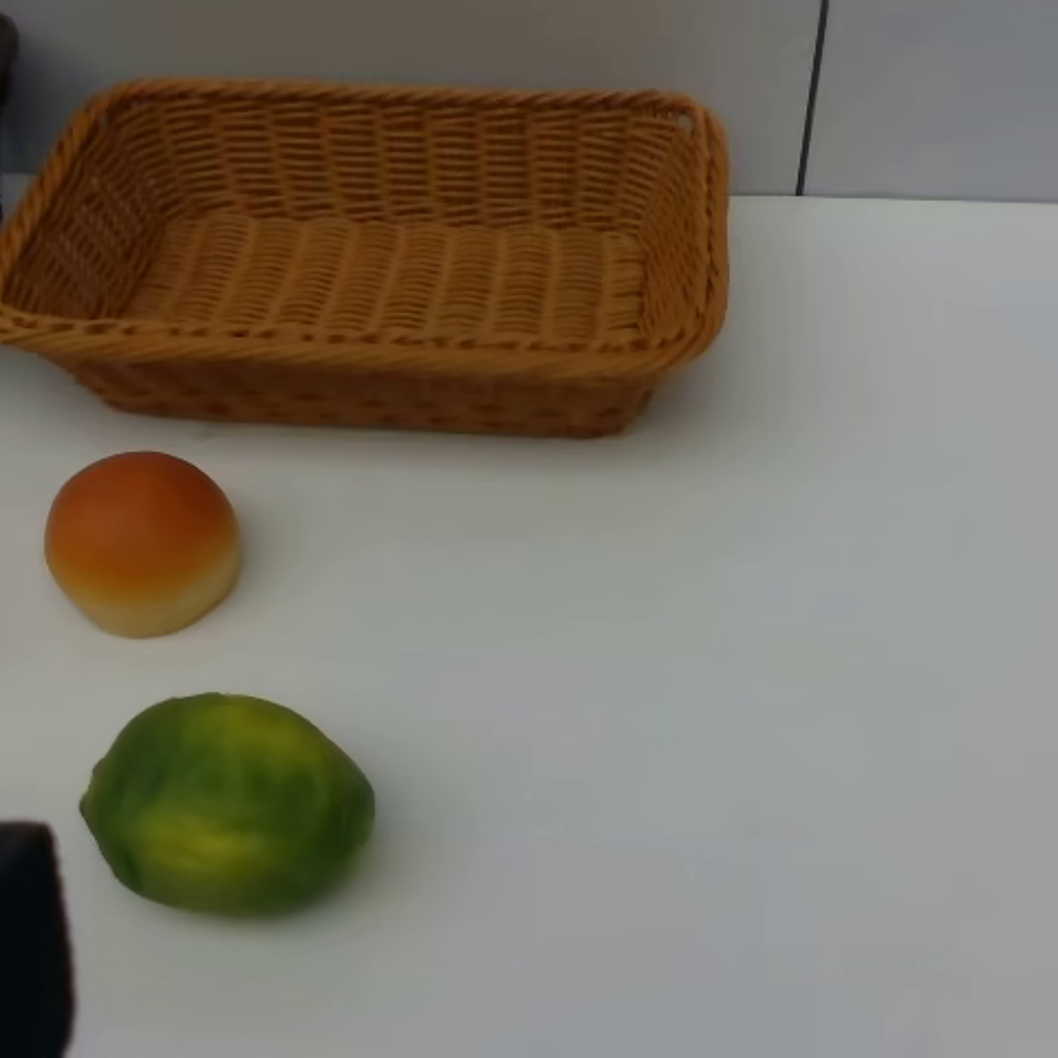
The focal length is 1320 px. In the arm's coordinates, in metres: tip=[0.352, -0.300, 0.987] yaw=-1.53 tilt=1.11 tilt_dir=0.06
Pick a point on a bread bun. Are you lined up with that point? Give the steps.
Bread bun: pixel (142, 543)
Going straight down, the gripper lands: below the image
Offset right in the image ≈ -0.148 m
Offset up in the image ≈ 0.246 m
Image right, in the arm's axes = (cos(yaw), sin(yaw)) = (cos(-1.53), sin(-1.53)) = (0.041, -0.999)
Image up, in the arm's axes = (-sin(yaw), cos(yaw)) = (0.999, 0.041)
Move = offset right * image right + offset up * image up = -0.148 * (0.041, -0.999) + 0.246 * (0.999, 0.041) = (0.240, 0.158) m
Target = tip + move = (0.352, -0.300) + (0.240, 0.158) = (0.592, -0.142) m
Distance to move = sqrt(0.240^2 + 0.158^2) = 0.287 m
Lined up (within 0.02 m)? 0.287 >= 0.02, so no
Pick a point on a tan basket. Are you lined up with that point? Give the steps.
Tan basket: pixel (355, 386)
Going straight down, the gripper lands: below the image
Offset right in the image ≈ -0.082 m
Offset up in the image ≈ 0.334 m
Image right, in the arm's axes = (cos(yaw), sin(yaw)) = (cos(-1.53), sin(-1.53)) = (0.041, -0.999)
Image up, in the arm's axes = (-sin(yaw), cos(yaw)) = (0.999, 0.041)
Move = offset right * image right + offset up * image up = -0.082 * (0.041, -0.999) + 0.334 * (0.999, 0.041) = (0.330, 0.096) m
Target = tip + move = (0.352, -0.300) + (0.330, 0.096) = (0.682, -0.204) m
Distance to move = sqrt(0.330^2 + 0.096^2) = 0.344 m
Lined up (within 0.02 m)? 0.344 >= 0.02, so no
